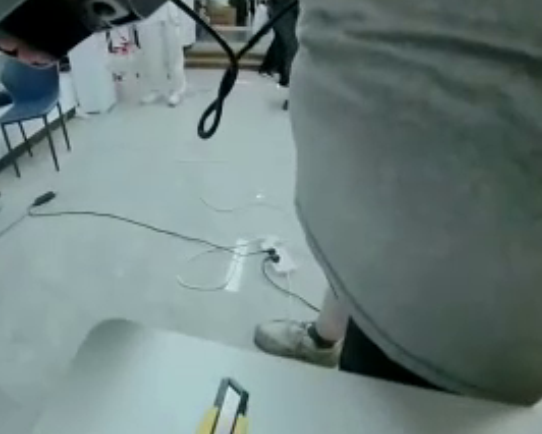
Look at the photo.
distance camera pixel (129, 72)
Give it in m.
2.920 m
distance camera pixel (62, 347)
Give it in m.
0.845 m
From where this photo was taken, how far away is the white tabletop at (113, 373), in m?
0.181 m
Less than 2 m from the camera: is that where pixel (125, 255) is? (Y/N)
Y
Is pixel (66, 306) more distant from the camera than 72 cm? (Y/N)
Y
